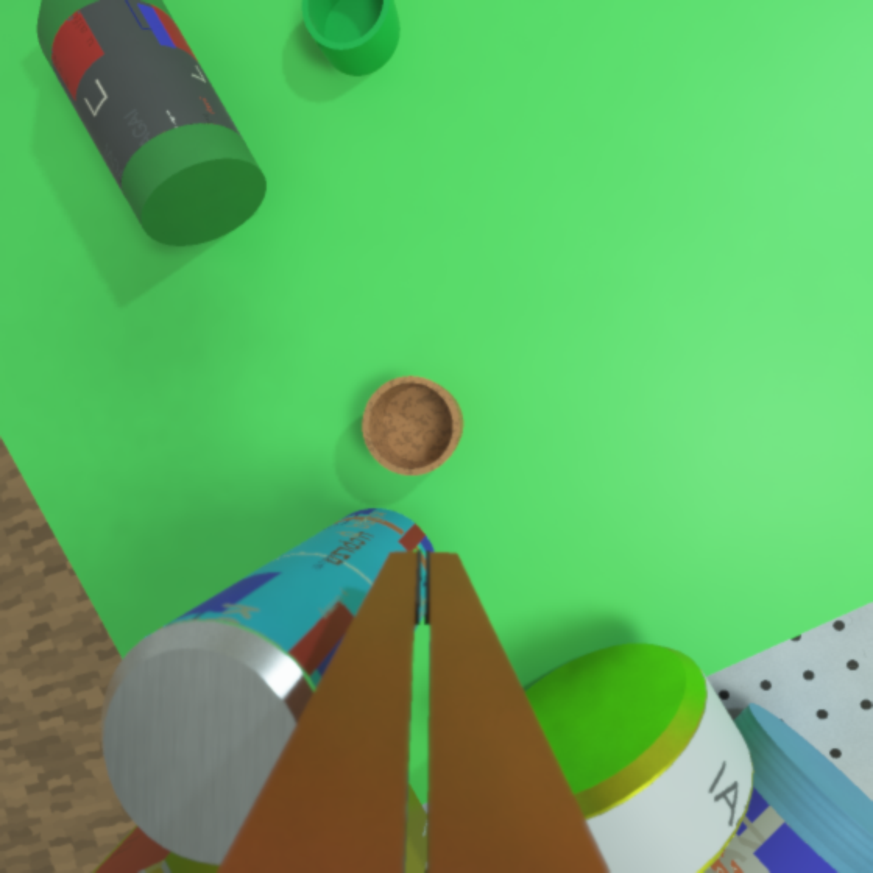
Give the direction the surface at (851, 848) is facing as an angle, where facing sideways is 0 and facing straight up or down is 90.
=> Approximately 83 degrees.
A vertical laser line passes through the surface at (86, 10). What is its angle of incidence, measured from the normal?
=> Approximately 13 degrees.
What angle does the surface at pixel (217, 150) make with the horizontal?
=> Approximately 51 degrees.
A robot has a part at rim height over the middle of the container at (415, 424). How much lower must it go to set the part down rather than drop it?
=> Approximately 1.8cm.
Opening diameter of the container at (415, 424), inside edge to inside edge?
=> Approximately 3.3cm.
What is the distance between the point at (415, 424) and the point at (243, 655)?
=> Approximately 13.4cm.
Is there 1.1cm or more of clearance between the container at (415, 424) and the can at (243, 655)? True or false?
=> True.
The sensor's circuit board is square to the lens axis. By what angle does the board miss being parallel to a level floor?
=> Approximately 11 degrees.
